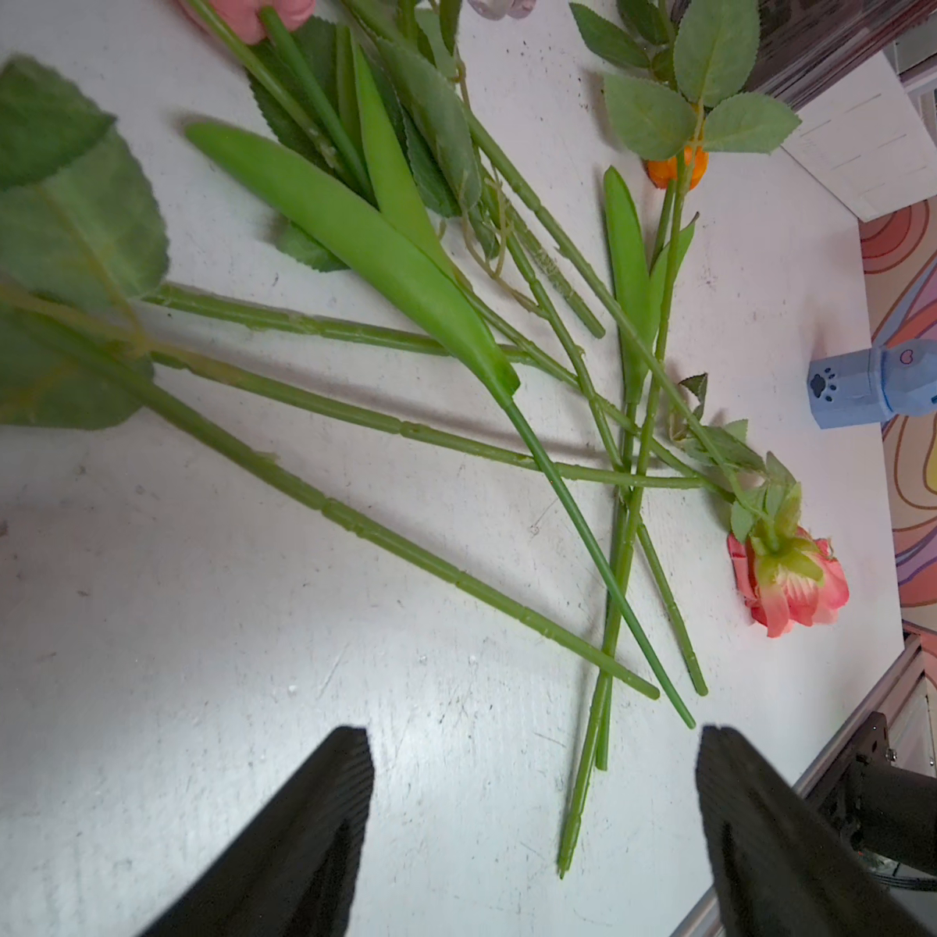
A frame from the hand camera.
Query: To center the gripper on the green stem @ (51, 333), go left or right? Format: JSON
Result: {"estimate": "left"}
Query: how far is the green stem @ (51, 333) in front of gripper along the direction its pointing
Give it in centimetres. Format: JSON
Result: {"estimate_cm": 3.9}
